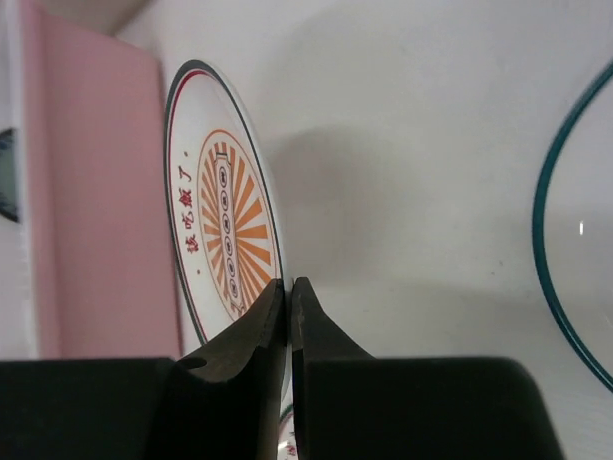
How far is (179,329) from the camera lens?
456 millimetres

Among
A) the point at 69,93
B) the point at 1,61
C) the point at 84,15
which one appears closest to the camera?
the point at 69,93

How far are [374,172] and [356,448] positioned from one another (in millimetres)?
232

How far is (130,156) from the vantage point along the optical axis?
0.42 meters

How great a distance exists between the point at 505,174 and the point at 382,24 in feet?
0.40

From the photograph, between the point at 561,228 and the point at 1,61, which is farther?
the point at 1,61

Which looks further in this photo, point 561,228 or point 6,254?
point 6,254

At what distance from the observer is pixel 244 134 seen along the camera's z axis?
171mm

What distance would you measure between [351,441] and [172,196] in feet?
0.86

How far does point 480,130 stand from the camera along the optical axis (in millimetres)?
203

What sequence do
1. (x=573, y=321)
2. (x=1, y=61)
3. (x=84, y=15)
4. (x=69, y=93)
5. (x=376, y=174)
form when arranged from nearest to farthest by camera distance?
1. (x=573, y=321)
2. (x=376, y=174)
3. (x=69, y=93)
4. (x=1, y=61)
5. (x=84, y=15)

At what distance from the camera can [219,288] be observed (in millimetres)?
240

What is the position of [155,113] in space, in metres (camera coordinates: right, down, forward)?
(-0.173, -0.134, 0.452)

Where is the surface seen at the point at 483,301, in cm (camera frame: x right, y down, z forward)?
(9.3, 3.7, 20.6)

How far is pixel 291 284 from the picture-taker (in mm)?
135

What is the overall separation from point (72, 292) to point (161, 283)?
93mm

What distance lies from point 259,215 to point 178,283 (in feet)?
1.02

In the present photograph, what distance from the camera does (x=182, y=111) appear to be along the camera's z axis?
223 mm

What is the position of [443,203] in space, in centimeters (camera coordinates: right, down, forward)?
(7.6, -1.5, 21.9)

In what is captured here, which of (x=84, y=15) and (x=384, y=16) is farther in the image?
(x=84, y=15)

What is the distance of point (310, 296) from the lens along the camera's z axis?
120mm

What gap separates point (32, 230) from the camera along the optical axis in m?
0.34

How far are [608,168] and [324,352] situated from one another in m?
0.16
